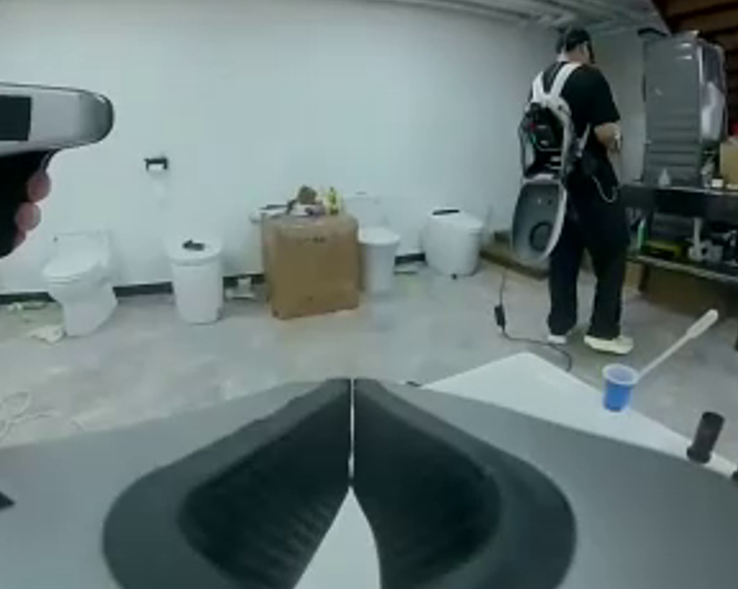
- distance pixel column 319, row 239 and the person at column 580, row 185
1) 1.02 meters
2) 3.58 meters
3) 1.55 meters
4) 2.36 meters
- 3)
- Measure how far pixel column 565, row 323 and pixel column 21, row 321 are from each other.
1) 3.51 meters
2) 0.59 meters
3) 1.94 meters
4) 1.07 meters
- 1)
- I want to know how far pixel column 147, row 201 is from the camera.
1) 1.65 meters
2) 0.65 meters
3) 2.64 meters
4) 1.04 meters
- 3)
